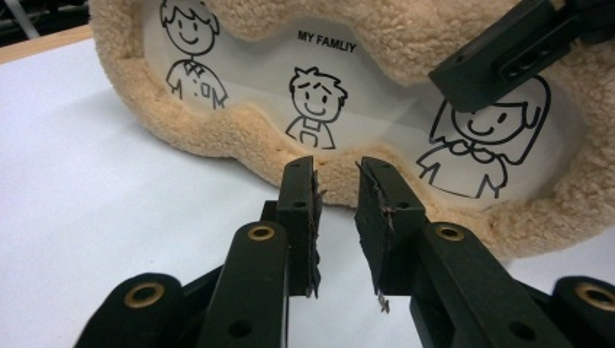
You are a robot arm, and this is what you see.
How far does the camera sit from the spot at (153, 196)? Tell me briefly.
The camera is 20 centimetres from the spot at (153, 196).
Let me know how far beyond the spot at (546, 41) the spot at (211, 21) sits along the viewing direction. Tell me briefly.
Approximately 7 centimetres.
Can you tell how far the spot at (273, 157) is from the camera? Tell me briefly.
It's 19 centimetres away.
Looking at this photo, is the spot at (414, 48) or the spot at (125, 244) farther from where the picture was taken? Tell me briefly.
Farther: the spot at (125, 244)
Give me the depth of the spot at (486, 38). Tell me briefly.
The depth is 11 centimetres.
